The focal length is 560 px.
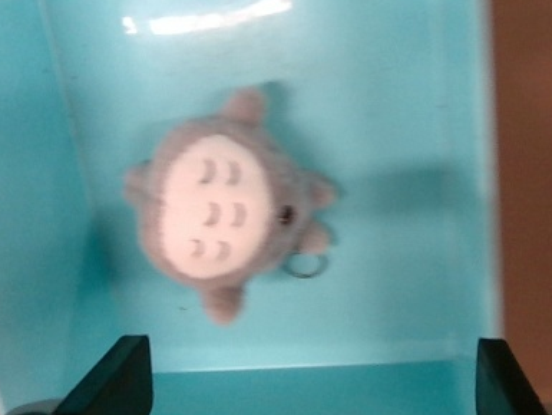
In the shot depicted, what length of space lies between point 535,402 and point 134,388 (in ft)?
0.32

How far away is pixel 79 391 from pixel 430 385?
9.88 inches

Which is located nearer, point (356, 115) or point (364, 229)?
point (356, 115)

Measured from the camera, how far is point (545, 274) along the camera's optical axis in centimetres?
31.1

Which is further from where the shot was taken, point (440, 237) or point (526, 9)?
point (440, 237)

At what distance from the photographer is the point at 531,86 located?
278 millimetres

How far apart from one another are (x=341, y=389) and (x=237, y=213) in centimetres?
14.4

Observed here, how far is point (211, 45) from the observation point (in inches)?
12.22

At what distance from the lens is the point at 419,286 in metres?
0.34

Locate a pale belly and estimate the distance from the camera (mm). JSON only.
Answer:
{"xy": [224, 213], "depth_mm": 270}

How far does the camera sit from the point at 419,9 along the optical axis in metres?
0.28

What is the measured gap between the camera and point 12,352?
303 millimetres

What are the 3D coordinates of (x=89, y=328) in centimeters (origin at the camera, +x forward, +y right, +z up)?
(35.8, -11.1, -7.2)

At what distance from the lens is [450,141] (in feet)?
0.96

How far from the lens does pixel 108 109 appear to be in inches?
13.22

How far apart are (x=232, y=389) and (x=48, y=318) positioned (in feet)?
0.39

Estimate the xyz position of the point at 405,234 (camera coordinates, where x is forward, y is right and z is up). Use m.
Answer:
(0.326, 0.077, -0.016)

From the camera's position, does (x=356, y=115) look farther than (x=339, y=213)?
No
